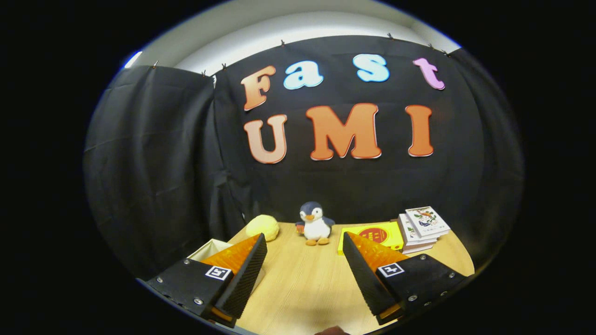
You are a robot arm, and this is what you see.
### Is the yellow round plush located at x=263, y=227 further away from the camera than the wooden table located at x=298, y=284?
yes

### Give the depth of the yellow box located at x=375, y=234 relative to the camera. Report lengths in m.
0.546 m

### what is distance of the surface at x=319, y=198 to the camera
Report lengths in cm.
88.1 cm

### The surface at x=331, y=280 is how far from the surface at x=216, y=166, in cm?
110.4 cm

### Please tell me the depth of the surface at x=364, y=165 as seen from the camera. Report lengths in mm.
727 mm

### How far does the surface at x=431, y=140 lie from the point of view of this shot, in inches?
21.8 in

